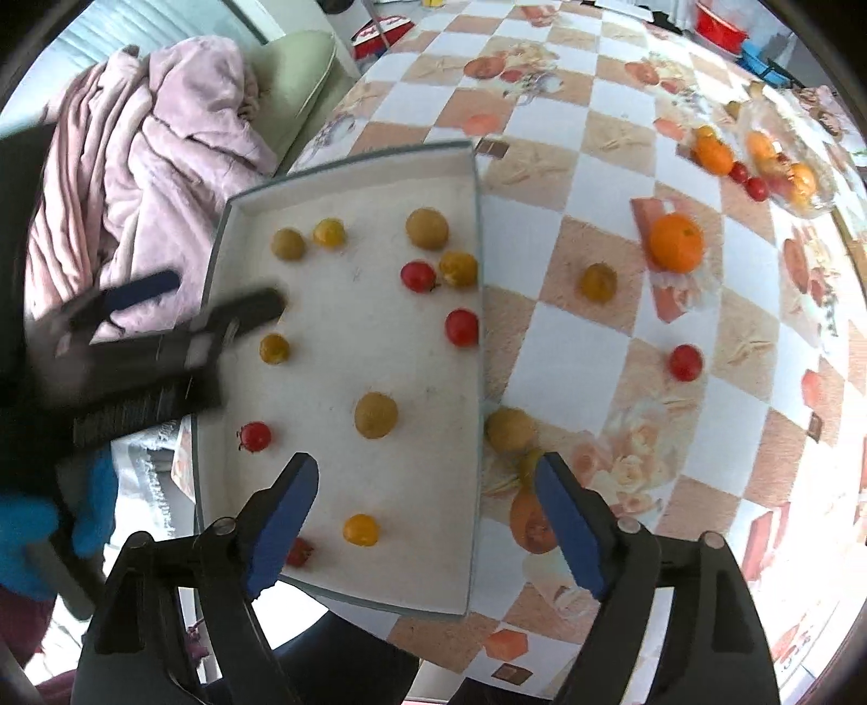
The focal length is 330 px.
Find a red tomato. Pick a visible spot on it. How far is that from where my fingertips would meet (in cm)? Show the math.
Where the fingertips would meet: pixel (427, 462), depth ≈ 12.9 cm
Red tomato: pixel (461, 324), depth ≈ 17.9 cm
Ahead = object depth − fingertip depth = 17.9 − 12.9 = 5.0 cm
Right of the fingertips ≈ 1.9 cm
Down from the fingertips ≈ -6.1 cm
Total distance = √(ahead² + right² + down²) = √(5.0² + 1.9² + (-6.1)²) = 8.1 cm
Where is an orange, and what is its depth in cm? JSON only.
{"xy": [675, 243], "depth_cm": 14.2}
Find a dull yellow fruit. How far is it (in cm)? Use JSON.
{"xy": [426, 224], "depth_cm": 18.8}
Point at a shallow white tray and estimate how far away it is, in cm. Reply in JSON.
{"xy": [359, 334], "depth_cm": 21.0}
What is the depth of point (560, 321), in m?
0.185
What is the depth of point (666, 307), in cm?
16.7
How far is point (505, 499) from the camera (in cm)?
18.0
